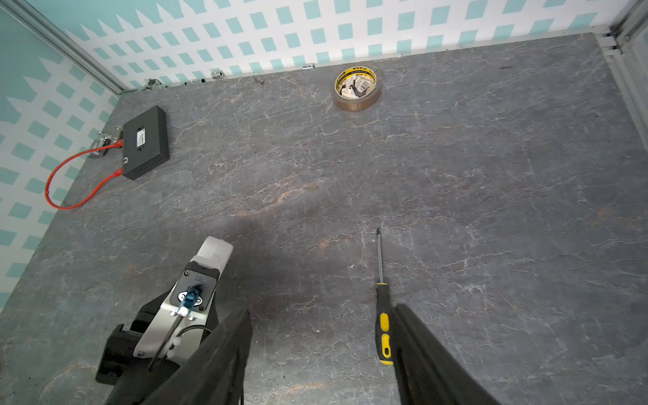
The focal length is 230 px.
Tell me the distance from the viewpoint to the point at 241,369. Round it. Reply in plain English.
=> Relative to the camera, the point at 241,369 sits at a depth of 8 centimetres.
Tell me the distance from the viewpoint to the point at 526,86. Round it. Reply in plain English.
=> Relative to the camera, the point at 526,86 sits at a depth of 39 centimetres.
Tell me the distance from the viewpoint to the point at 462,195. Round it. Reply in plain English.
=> Relative to the camera, the point at 462,195 sits at a depth of 35 centimetres.
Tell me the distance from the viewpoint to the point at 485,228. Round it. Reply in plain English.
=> Relative to the camera, the point at 485,228 sits at a depth of 32 centimetres.
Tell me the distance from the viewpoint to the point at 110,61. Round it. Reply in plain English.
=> Relative to the camera, the point at 110,61 sits at a depth of 64 centimetres.
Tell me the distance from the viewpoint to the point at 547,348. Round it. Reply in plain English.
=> Relative to the camera, the point at 547,348 sits at a depth of 26 centimetres.
